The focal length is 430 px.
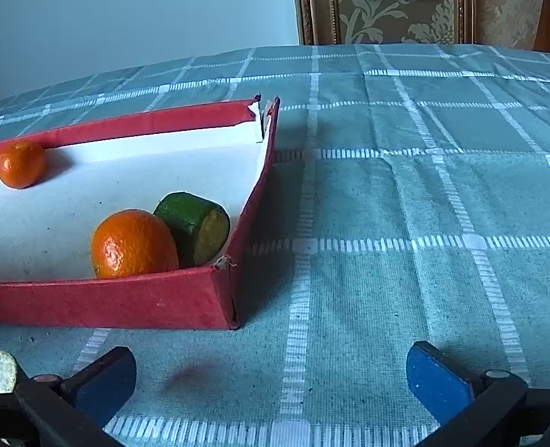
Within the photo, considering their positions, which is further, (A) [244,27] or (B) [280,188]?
(A) [244,27]

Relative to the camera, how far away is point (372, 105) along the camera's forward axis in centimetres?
38.4

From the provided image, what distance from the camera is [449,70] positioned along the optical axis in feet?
1.521

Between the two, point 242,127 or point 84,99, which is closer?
point 242,127

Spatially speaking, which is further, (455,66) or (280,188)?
(455,66)

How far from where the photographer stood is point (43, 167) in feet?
1.060

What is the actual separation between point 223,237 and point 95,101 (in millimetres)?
399

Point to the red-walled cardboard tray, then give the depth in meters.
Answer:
(43, 301), 0.174 meters

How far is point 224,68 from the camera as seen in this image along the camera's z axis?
1.807 feet

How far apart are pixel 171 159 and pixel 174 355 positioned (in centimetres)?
18.4

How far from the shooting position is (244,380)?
15.4cm

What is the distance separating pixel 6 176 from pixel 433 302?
0.321m

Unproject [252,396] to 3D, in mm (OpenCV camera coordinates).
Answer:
(-8, 62, 148)

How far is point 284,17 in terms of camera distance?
2.783ft

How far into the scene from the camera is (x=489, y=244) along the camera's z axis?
0.676 feet

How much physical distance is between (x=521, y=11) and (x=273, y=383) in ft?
3.736

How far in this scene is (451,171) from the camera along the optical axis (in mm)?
270

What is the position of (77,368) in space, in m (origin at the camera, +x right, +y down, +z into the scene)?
(-0.085, 0.061, 0.166)
